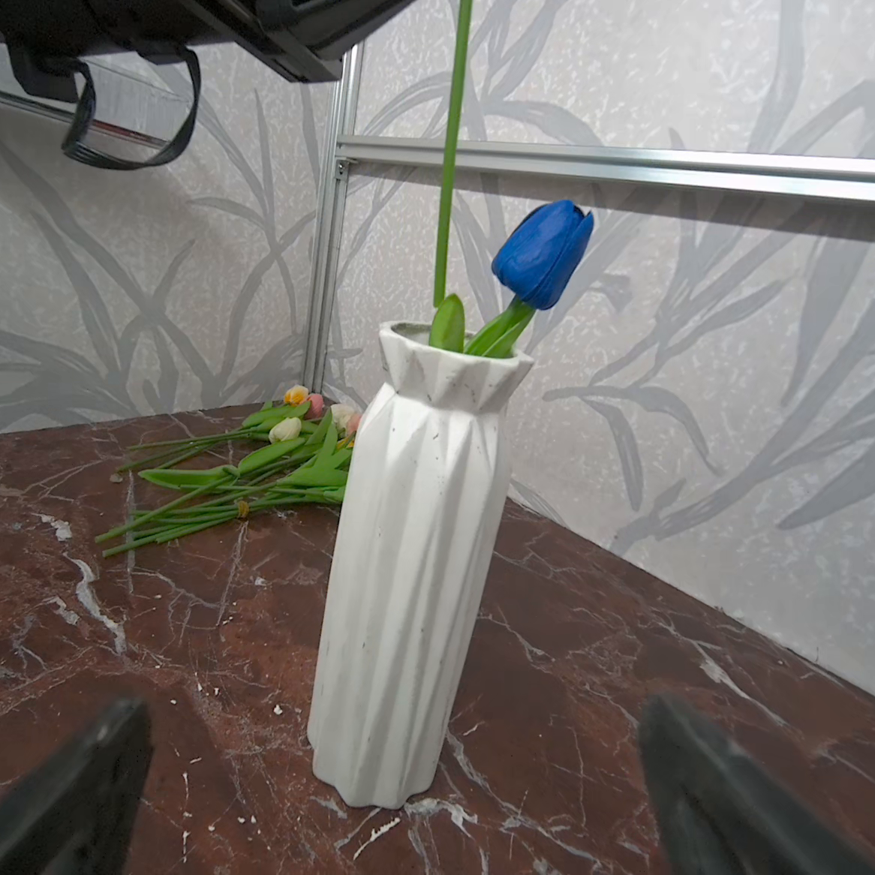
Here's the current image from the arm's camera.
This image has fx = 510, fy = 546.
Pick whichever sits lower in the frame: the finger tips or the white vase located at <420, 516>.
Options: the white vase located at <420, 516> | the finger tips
the finger tips
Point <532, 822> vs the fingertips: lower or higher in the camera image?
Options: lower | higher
lower
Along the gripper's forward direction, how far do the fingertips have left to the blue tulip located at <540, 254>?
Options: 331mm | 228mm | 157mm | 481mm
157mm
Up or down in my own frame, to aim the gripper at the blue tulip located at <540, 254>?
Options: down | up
up
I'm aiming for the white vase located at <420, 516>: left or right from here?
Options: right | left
right
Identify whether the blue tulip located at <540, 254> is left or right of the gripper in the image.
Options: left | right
right
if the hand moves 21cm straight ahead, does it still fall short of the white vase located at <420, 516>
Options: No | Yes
No
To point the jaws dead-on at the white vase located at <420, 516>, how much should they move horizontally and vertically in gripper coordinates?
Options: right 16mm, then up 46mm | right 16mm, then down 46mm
right 16mm, then down 46mm
